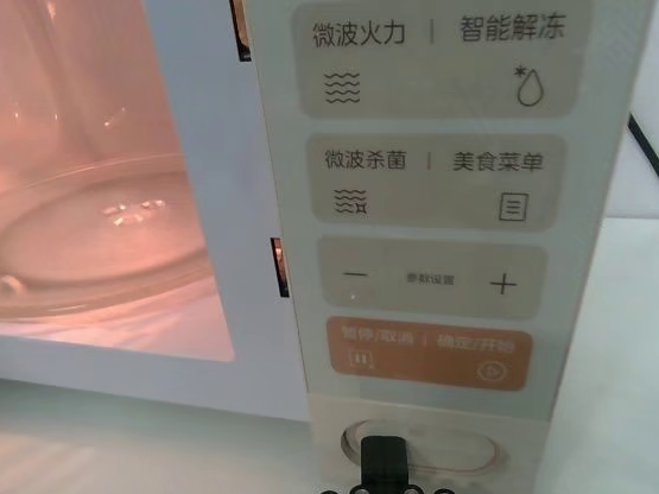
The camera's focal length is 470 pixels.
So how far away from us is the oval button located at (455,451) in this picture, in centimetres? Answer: Approximately 16.1cm.
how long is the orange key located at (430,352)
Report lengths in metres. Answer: Roughly 0.060m at its longest.
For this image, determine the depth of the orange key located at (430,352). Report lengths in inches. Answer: I'd say 5.4in.
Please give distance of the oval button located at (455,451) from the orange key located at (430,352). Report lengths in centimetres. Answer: 4.5cm or so.
